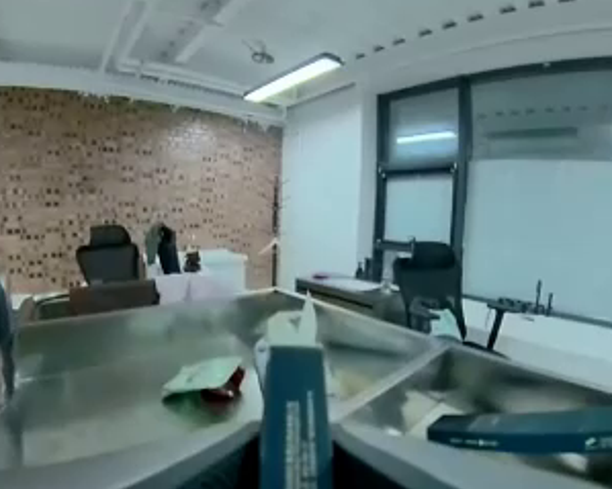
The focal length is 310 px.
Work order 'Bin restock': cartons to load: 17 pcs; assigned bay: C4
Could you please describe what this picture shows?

An office-like room with black chairs, a brown patterned wall and large windows is seen behind a metal bin with compartments, with a blue box in the foreground, another blue box on the right and a crumpled green and red packet on the left.

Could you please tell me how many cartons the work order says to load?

17 pcs

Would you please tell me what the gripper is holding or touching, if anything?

A slim dark blue box

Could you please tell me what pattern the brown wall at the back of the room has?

Brick-like, with scattered dark patches

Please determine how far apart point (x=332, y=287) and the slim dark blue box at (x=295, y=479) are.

Approx. 227 cm

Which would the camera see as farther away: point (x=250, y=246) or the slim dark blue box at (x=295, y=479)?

Point (x=250, y=246)

